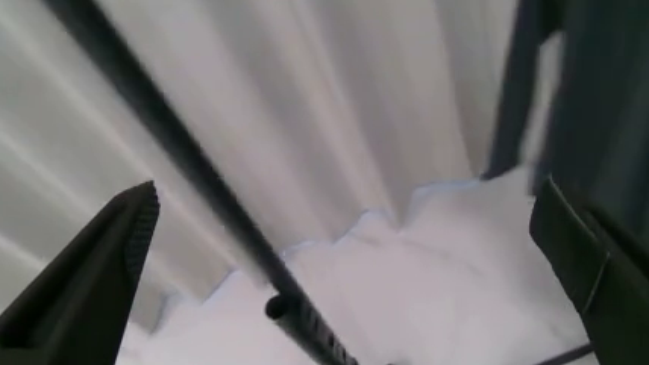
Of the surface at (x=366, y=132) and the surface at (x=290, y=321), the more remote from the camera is the surface at (x=366, y=132).
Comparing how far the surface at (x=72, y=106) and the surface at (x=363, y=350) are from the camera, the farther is the surface at (x=363, y=350).
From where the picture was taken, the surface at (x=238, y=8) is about 35 inches away.
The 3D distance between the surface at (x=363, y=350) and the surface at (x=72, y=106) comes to 32 inches.
